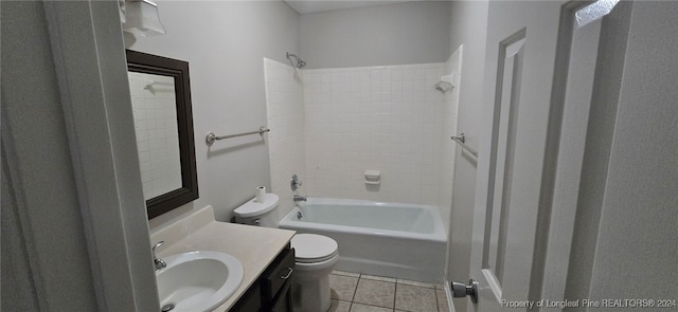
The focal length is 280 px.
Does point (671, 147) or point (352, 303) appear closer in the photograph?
point (671, 147)

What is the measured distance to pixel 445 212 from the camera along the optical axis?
8.07ft

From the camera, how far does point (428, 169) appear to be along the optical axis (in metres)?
2.94

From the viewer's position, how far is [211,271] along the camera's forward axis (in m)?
1.29

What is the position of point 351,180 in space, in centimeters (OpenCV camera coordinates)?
(14, 28, 323)

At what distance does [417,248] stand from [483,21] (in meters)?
1.75

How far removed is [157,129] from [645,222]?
1689 millimetres

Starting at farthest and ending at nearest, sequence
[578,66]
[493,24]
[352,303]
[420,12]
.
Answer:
[420,12] → [352,303] → [493,24] → [578,66]

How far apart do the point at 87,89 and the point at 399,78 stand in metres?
2.82

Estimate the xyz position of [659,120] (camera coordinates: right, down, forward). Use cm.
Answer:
(31, -3, 27)

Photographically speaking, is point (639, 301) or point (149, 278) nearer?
point (639, 301)

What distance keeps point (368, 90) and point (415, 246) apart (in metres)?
1.63

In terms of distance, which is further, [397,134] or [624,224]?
[397,134]

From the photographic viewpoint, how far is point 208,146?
173 centimetres

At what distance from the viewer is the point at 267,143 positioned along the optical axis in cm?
242

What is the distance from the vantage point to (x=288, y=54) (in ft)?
9.06

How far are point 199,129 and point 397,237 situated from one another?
1747 mm

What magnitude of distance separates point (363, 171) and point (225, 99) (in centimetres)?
175

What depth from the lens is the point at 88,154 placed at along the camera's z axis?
1.05 feet

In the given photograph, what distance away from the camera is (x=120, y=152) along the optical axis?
1.21 feet

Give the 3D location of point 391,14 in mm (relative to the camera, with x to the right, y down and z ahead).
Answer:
(526, -1424, 2812)

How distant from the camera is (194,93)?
1.62 m

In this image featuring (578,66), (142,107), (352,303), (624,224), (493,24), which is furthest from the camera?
(352,303)
